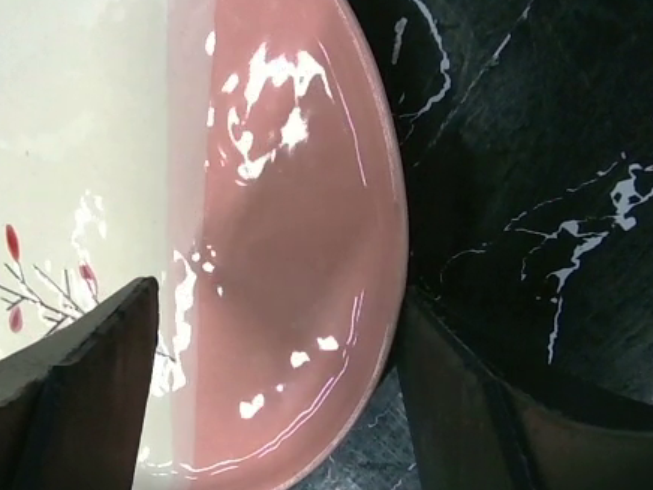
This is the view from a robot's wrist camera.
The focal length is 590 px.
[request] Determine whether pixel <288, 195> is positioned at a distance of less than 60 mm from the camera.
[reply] no
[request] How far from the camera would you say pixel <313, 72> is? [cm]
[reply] around 13.4 cm
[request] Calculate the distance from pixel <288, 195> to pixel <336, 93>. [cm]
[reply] around 2.9 cm
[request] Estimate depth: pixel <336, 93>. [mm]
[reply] around 134 mm
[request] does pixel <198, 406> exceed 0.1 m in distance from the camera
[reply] yes
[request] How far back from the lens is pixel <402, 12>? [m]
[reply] around 0.145 m
